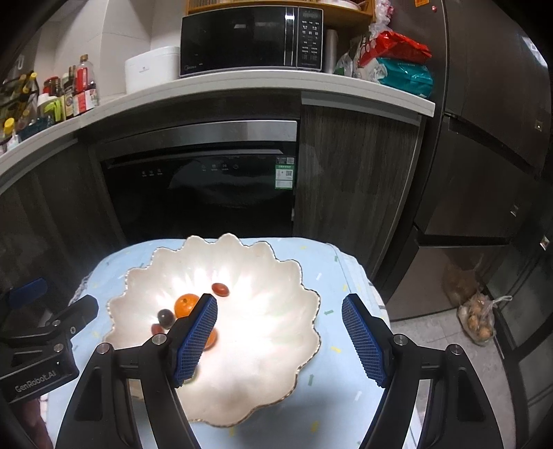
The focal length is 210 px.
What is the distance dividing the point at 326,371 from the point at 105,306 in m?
0.379

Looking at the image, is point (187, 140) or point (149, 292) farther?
point (187, 140)

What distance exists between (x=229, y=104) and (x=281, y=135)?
0.458 feet

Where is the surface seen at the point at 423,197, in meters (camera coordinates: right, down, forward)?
(0.387, -0.109, 0.472)

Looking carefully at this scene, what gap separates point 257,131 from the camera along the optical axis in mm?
434

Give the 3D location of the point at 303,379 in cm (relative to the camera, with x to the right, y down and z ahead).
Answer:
(3.0, 17.6, 22.2)

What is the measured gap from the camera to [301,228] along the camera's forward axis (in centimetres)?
60.7

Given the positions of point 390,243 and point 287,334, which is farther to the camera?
point 390,243

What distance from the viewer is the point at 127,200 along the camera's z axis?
1.738ft

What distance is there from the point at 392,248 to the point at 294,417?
604 mm

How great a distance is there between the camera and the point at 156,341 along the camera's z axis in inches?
2.78

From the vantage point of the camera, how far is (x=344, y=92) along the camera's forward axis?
1.140ft

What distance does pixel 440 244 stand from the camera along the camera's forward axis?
49.3 cm

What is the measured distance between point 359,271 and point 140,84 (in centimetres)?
89.7

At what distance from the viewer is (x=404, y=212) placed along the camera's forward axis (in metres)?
0.563

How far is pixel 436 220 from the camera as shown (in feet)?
1.491

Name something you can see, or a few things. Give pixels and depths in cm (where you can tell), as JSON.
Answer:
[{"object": "white scalloped bowl", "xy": [263, 310], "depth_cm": 29.8}, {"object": "microwave", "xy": [251, 37]}]

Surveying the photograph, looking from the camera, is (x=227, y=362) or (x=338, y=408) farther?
(x=227, y=362)
